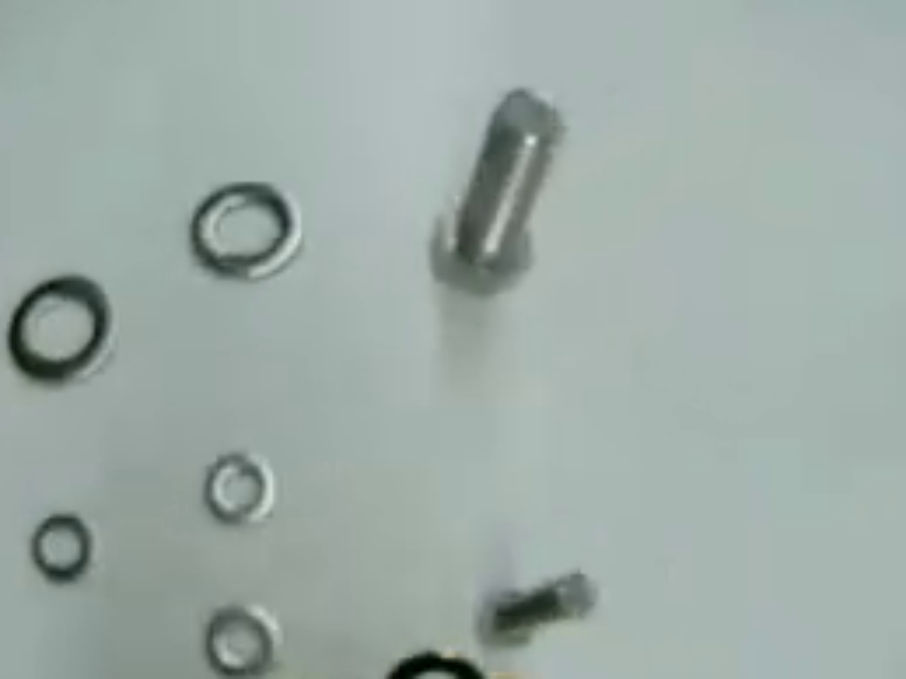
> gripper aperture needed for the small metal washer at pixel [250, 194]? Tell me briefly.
Best guess: 3.7 cm.
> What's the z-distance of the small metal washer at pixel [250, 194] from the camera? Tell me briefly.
Estimated at 23.7 cm.
